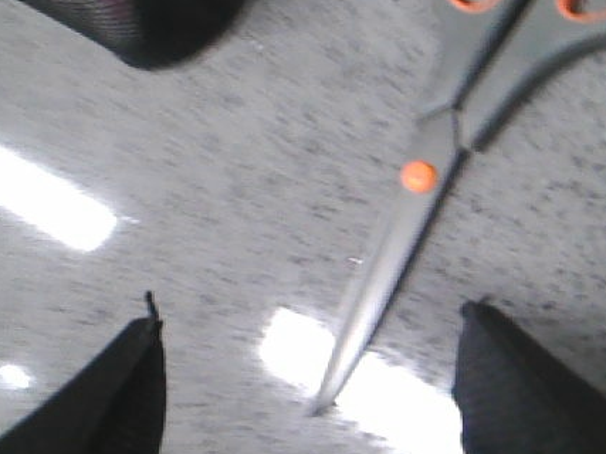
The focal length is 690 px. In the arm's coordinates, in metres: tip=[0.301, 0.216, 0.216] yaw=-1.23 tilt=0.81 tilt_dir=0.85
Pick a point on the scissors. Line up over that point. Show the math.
Scissors: pixel (510, 39)
Where the gripper would land: (473, 376)
Offset right in the picture ≈ 0.025 m
Offset up in the picture ≈ 0.094 m
Picture right, in the arm's axes = (cos(yaw), sin(yaw)) = (cos(-1.23), sin(-1.23)) = (0.334, -0.942)
Picture up, in the arm's axes = (-sin(yaw), cos(yaw)) = (0.942, 0.334)
Move = offset right × picture right + offset up × picture up = 0.025 × (0.334, -0.942) + 0.094 × (0.942, 0.334) = (0.097, 0.008) m
New position = tip + move = (0.301, 0.216) + (0.097, 0.008) = (0.398, 0.224) m
Distance to move = √(0.097² + 0.008²) = 0.097 m
Lined up to begin with (within 0.02 m)? 0.097 ≥ 0.02, so no
